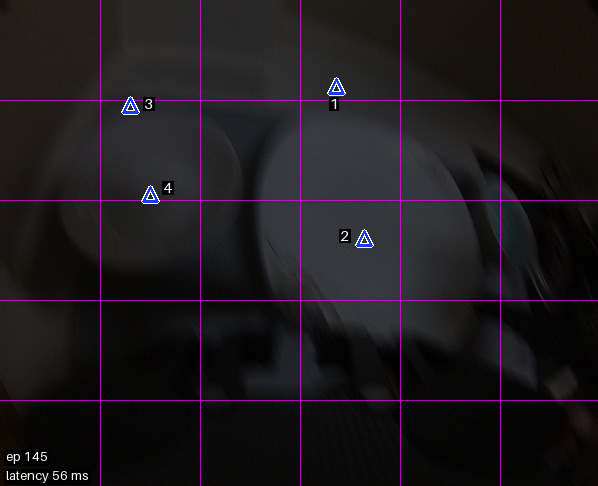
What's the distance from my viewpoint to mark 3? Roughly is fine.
20cm
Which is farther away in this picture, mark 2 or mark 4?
Mark 2
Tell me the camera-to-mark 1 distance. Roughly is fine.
31cm
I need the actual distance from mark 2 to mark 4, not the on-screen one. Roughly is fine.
17cm
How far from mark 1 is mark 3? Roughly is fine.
24cm
